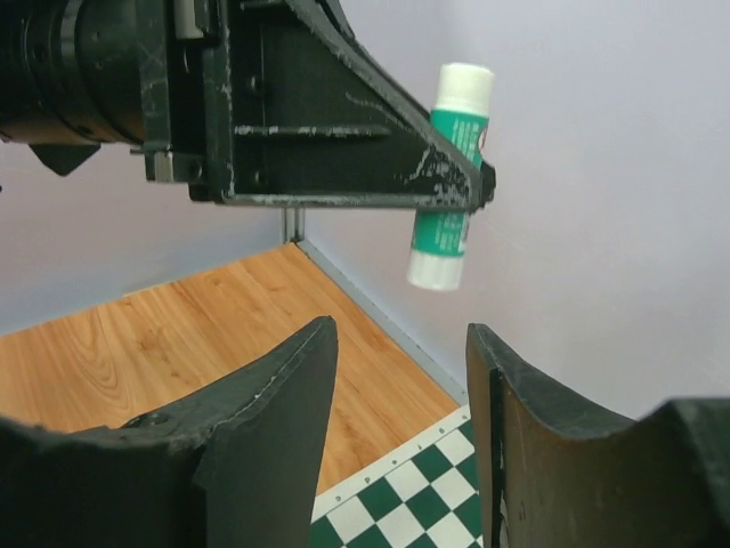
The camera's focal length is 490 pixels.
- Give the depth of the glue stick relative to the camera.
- about 15.5 cm
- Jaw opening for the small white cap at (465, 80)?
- about 1.7 cm
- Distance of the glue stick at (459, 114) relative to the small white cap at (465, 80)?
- about 1.1 cm
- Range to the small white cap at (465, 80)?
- about 15.3 cm
